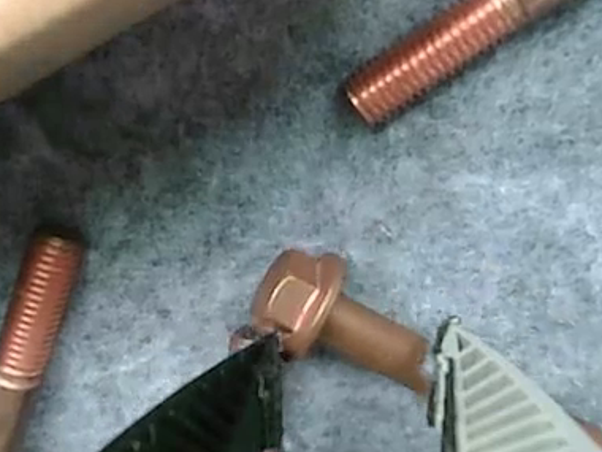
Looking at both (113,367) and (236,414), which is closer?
(236,414)

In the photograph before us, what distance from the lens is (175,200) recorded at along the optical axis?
121 millimetres

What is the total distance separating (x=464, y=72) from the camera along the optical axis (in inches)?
4.40

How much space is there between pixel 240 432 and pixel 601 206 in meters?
0.069

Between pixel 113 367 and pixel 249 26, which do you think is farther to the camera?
pixel 113 367

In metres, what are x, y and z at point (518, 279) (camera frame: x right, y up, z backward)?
(0.038, -0.009, -0.122)

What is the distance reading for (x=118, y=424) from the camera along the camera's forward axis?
0.136 meters

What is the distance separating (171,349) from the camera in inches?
5.12

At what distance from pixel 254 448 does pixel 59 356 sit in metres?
0.042

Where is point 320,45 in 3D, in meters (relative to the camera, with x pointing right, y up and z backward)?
(0.003, 0.028, -0.112)

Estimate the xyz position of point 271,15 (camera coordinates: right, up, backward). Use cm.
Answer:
(-0.4, 3.2, -11.0)

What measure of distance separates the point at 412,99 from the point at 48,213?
6.4 centimetres

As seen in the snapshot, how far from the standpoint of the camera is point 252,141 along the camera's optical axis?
0.117 m

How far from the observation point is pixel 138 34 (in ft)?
0.368

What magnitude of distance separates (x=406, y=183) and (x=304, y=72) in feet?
0.080

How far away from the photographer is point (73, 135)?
4.64 inches

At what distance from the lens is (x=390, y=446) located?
0.442 feet

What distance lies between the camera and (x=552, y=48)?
0.110m

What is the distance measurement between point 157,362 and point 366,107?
60 mm

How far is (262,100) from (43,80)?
0.035m
